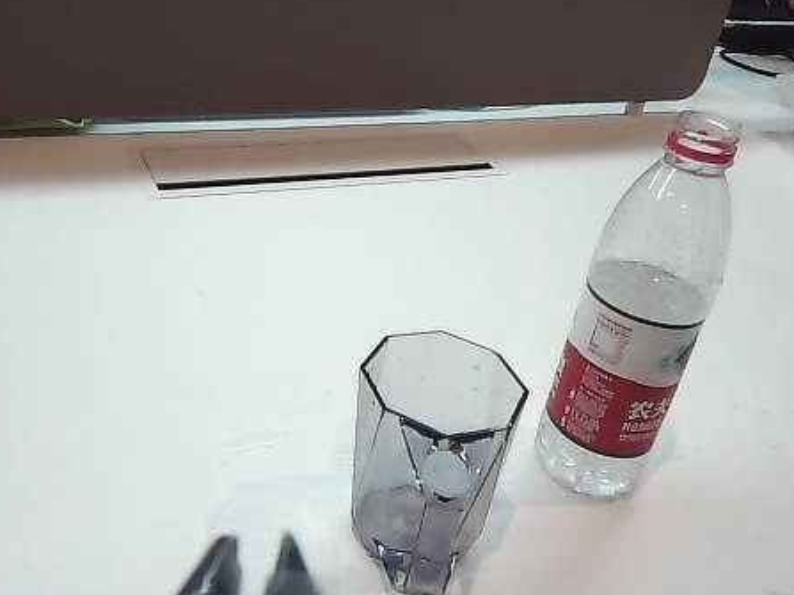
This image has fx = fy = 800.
From one end to the other, the bottle is roughly 22.6 centimetres.
The width of the bottle is 6.2 centimetres.
